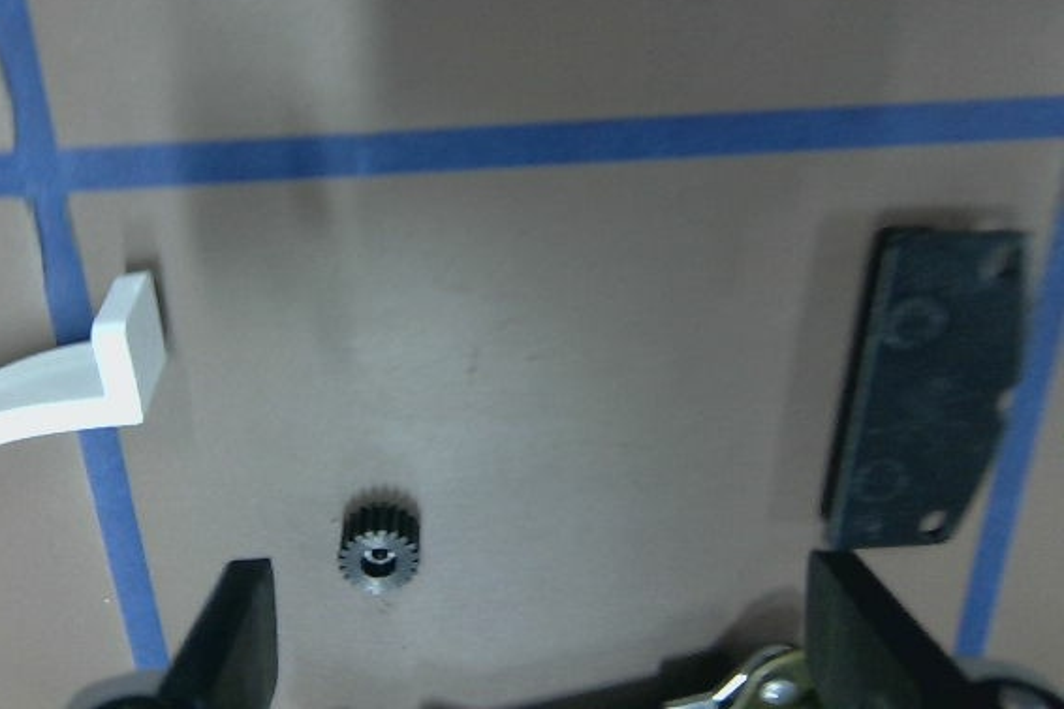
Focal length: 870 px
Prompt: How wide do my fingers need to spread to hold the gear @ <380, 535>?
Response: 2.0 cm

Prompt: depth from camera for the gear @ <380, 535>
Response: 22.3 cm

